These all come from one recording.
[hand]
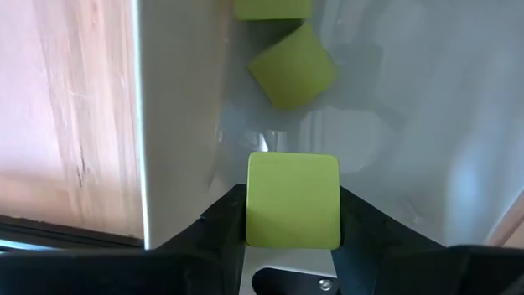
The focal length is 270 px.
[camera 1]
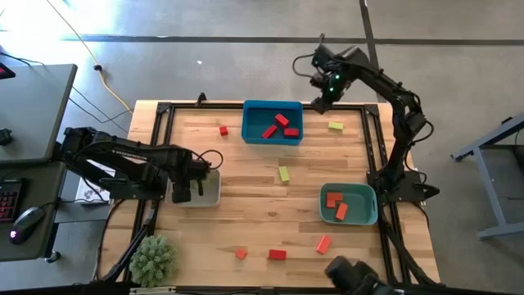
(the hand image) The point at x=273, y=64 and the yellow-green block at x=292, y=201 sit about 7 centimeters from each other.
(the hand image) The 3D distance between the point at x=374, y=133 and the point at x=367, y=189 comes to 4 centimeters.
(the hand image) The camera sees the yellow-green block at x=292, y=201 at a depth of 8 centimeters.
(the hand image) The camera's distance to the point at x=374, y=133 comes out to 16 centimeters.
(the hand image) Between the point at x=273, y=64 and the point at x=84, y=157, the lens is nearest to the point at x=273, y=64.
